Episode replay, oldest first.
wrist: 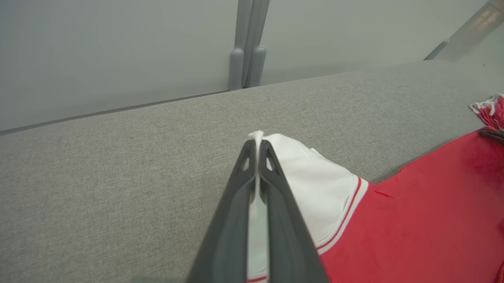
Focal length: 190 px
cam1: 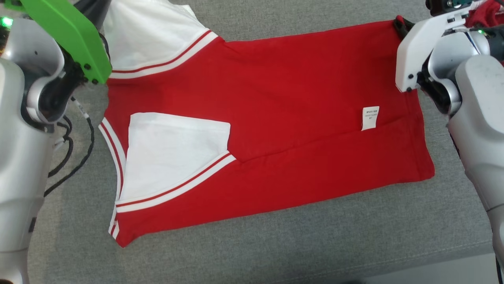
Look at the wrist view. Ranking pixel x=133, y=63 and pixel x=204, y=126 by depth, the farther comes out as pixel x=133, y=63.
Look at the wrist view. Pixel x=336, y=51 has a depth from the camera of 66.2 cm.
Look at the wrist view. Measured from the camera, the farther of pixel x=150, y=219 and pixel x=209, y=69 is pixel x=209, y=69.
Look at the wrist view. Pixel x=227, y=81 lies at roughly 60.5 cm from the camera.
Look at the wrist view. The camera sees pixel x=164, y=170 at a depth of 19.4 cm.
